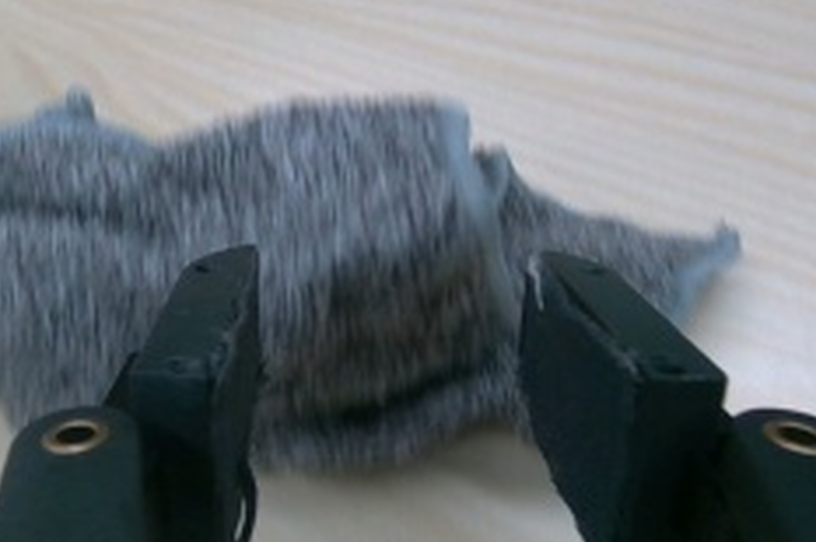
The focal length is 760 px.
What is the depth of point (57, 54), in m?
0.312
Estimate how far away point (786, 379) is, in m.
0.189
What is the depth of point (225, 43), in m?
0.298
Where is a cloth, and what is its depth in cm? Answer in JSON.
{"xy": [288, 229], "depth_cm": 16.4}
